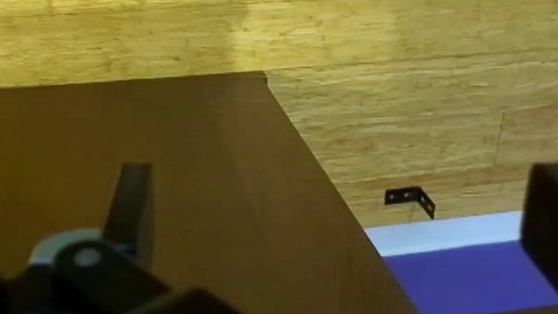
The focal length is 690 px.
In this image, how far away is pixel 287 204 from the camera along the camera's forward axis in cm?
92.7

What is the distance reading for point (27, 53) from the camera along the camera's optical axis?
124.0 centimetres

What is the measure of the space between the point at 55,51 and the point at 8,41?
8.5 cm

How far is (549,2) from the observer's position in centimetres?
150.2

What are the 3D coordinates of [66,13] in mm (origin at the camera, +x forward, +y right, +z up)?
(1226, -391, 263)

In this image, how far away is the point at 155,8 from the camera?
49.91 inches

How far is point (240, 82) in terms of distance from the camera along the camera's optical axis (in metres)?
1.334

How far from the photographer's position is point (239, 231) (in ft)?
2.837

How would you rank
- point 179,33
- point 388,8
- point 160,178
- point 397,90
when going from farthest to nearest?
point 397,90 → point 388,8 → point 179,33 → point 160,178

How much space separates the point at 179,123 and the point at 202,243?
36.1 cm

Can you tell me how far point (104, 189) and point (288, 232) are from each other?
26.5cm

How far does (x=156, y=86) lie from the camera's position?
4.250 feet

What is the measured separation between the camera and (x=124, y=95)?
1240 millimetres

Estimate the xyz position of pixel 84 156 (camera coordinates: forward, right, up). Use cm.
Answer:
(102.5, -29.5, 0.1)

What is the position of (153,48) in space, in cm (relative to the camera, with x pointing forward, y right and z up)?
(130.5, -24.3, 20.9)

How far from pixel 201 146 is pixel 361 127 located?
0.547 metres

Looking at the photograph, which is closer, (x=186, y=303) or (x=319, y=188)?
(x=186, y=303)

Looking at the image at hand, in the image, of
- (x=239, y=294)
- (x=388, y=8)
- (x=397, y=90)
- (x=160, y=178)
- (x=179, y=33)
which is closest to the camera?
(x=239, y=294)

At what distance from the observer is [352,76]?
1459 millimetres

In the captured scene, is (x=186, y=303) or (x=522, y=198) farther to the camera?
(x=522, y=198)

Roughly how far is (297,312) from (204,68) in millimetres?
725

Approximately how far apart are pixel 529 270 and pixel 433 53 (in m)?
0.614

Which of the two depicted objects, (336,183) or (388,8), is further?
(336,183)
